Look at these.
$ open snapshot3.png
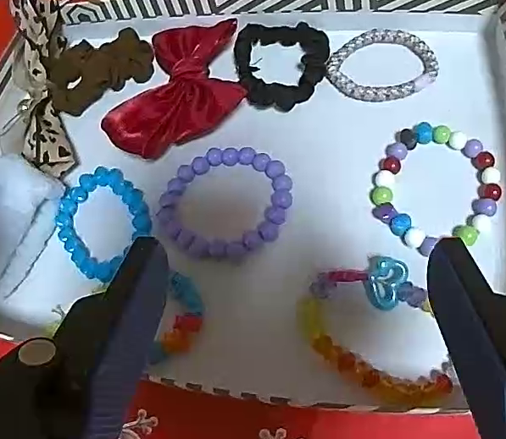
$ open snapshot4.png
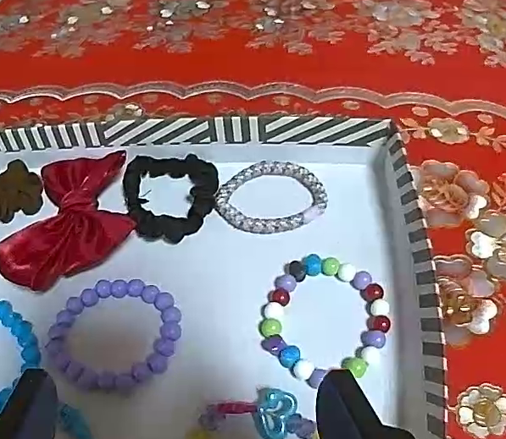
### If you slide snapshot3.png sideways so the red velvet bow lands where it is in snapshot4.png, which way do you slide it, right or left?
left

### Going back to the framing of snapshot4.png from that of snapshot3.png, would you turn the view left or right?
right

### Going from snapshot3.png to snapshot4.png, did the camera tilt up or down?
up

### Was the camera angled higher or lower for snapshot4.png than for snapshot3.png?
higher

